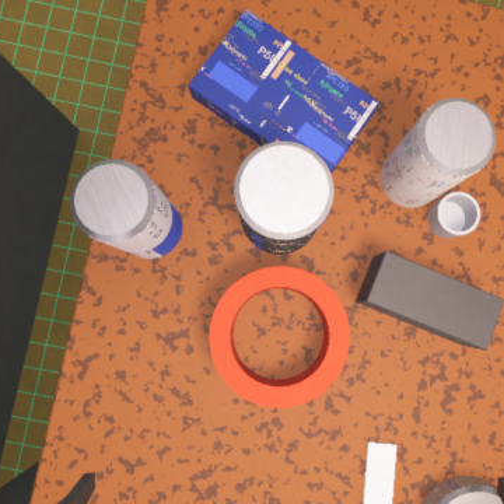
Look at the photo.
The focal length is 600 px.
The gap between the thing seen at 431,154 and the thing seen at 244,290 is 0.10 meters.
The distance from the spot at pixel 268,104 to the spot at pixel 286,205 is 0.14 meters.
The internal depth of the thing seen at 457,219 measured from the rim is 0.03 meters.
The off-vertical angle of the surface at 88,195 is 90 deg.
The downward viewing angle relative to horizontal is 85 deg.
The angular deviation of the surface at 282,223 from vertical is 90 deg.
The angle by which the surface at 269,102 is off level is 0 deg.
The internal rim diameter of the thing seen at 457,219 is 0.03 meters.
